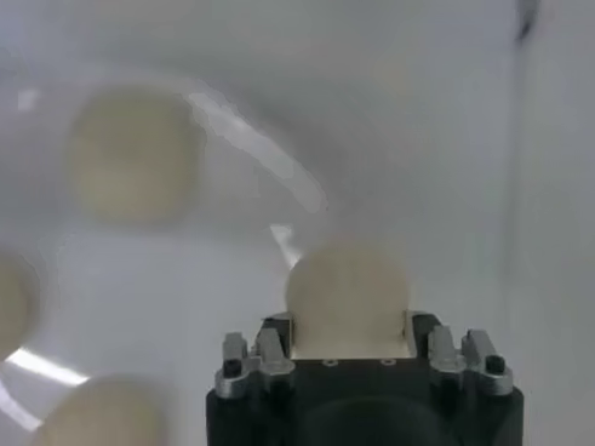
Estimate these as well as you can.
The spot at pixel [30, 64] — depth, in cm? Tell me briefly.
Close to 26.6 cm.
The spot at pixel [166, 401] — depth, in cm? Tell me briefly.
Close to 28.5 cm.
The spot at pixel [23, 344] — depth, in cm? Tell me briefly.
Close to 26.5 cm.
The spot at pixel [194, 337] — depth, in cm? Tell me briefly.
Close to 28.8 cm.
The spot at pixel [33, 335] — depth, in cm? Tell me briefly.
Close to 26.6 cm.
The spot at pixel [175, 297] — depth, in cm? Tell me briefly.
Close to 28.4 cm.
